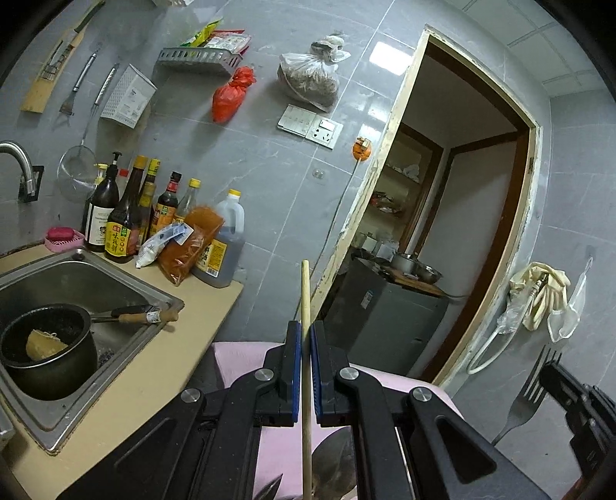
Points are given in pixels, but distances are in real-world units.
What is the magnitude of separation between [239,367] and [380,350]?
1030 mm

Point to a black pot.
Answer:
(50,358)

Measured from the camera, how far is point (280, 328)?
0.750 meters

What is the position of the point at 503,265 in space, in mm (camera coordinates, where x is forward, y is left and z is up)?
(751, -850, 9)

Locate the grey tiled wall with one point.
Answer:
[77, 81]

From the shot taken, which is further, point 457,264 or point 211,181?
point 457,264

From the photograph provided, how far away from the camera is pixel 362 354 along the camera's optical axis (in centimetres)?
122.2

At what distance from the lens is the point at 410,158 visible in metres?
1.891

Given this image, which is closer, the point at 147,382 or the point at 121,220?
the point at 147,382

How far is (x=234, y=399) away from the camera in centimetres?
6.3

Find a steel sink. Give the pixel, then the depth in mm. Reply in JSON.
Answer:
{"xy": [116, 277], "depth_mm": 410}

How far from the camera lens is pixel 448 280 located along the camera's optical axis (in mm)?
1316

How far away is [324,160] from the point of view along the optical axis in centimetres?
61.9

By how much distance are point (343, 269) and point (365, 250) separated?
24.5 cm

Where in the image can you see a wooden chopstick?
(305,285)

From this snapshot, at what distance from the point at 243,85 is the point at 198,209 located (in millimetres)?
380

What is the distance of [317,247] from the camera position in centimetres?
68.8

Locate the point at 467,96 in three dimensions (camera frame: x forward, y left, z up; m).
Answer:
(1.045, -1.163, 1.226)

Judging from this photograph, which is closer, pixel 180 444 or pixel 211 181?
pixel 180 444

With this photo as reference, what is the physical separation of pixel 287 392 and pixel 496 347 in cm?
110.8

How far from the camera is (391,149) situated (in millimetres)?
1872
